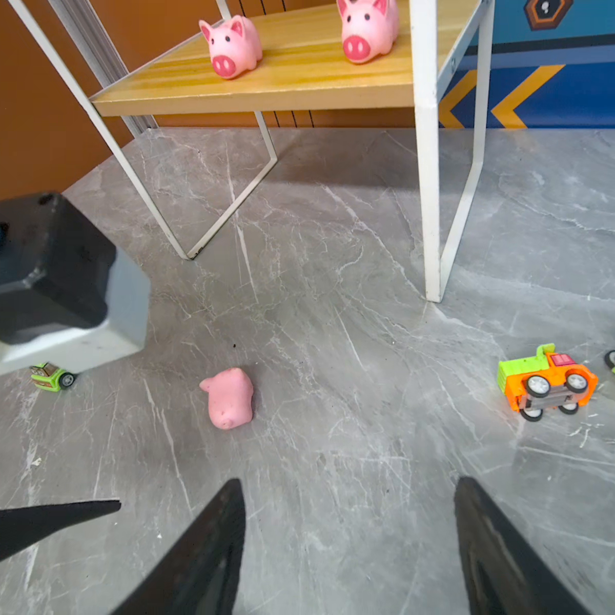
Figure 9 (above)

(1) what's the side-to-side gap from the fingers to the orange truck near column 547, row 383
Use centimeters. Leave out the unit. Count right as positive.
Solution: 11.9
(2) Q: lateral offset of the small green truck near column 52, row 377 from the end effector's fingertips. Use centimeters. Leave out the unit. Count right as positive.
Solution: -25.6
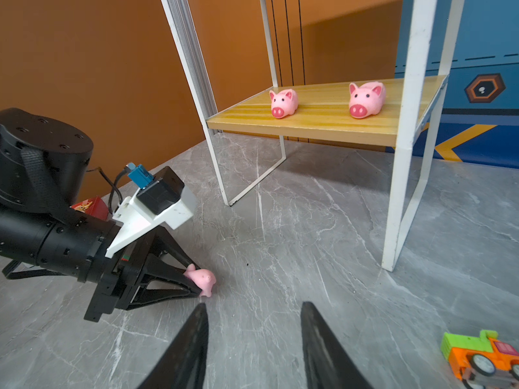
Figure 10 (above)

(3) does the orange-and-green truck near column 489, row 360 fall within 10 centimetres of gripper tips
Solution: No.
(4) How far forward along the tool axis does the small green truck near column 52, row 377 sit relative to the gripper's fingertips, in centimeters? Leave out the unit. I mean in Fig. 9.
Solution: 18.0
